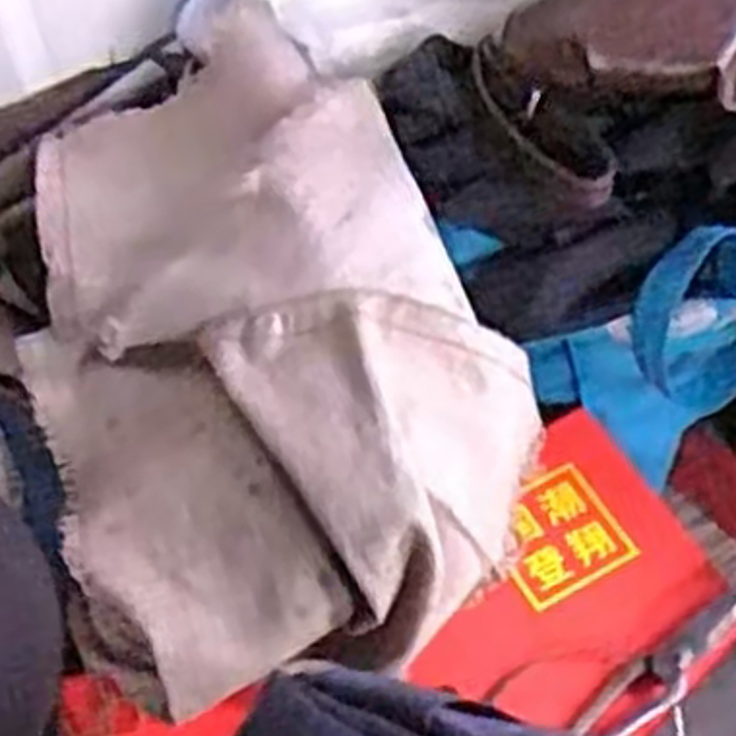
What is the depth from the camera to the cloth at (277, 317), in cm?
65.6
